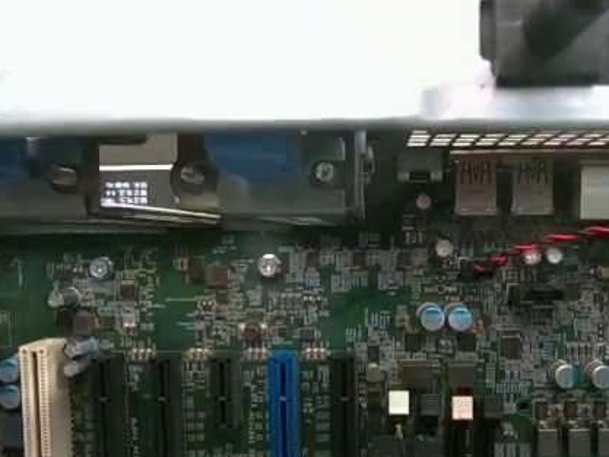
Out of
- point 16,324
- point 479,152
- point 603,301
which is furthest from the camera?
point 16,324

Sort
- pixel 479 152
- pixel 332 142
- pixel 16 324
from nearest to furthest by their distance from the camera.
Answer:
1. pixel 332 142
2. pixel 479 152
3. pixel 16 324

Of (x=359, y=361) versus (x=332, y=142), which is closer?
(x=332, y=142)

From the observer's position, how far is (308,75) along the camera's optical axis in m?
0.051

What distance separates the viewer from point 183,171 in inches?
3.68

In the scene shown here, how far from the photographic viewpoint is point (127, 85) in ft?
0.173

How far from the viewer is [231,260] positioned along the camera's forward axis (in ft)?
0.679

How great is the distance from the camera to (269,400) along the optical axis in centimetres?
19.8

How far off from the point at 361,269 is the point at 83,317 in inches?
3.93

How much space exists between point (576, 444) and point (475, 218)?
86 millimetres

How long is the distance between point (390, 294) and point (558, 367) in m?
0.063

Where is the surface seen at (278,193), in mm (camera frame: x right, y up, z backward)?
(-4, 5, -92)

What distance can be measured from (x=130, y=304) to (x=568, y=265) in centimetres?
15.6

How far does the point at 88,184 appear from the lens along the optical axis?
0.098 metres

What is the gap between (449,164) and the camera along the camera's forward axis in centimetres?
18.4

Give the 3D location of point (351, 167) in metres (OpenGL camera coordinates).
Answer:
(0.008, 0.010, -0.092)

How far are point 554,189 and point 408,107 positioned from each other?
152mm

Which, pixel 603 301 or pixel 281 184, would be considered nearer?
pixel 281 184

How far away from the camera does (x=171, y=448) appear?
205mm

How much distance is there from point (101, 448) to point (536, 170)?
17.6 cm

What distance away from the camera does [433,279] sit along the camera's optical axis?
198mm

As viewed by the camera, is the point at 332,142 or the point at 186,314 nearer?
the point at 332,142

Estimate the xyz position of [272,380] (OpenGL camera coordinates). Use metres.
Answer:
(-0.011, -0.052, -0.195)
